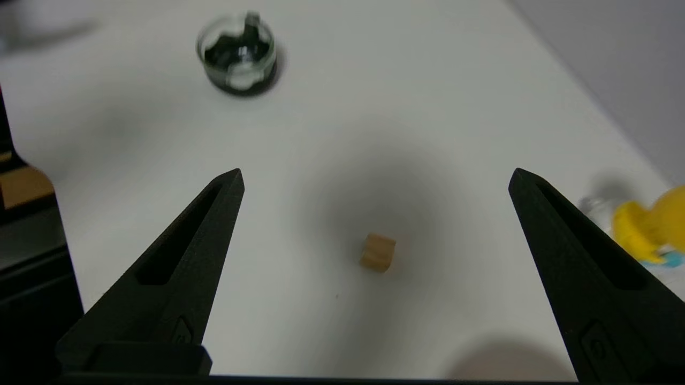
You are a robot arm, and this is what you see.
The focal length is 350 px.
Estimate the camera's range to the small tan wooden cube at (379, 246). Report lengths in centimetres.
Roughly 30.3 centimetres.
Determine the physical width of the small tan wooden cube at (379, 246). Report lengths in centimetres.
2.5 centimetres wide.
